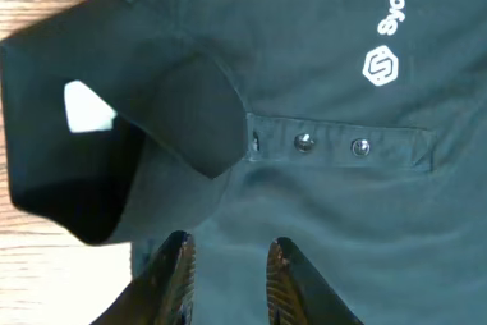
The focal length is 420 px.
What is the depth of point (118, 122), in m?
0.26
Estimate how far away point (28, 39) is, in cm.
23.3
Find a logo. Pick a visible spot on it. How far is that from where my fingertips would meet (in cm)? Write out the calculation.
Where the fingertips would meet: pixel (229, 253), depth ≈ 9.5 cm
Logo: pixel (381, 59), depth ≈ 26.6 cm
Forward = object depth - fingertip depth = 26.6 - 9.5 = 17.1 cm
Right of the fingertips ≈ 9.6 cm
Down from the fingertips ≈ -6.4 cm
Total distance = sqrt(forward^2 + right^2 + down^2) = sqrt(17.1^2 + 9.6^2 + (-6.4)^2) = 20.6 cm
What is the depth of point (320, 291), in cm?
6.6
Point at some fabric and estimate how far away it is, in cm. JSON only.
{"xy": [355, 53], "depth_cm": 26.3}
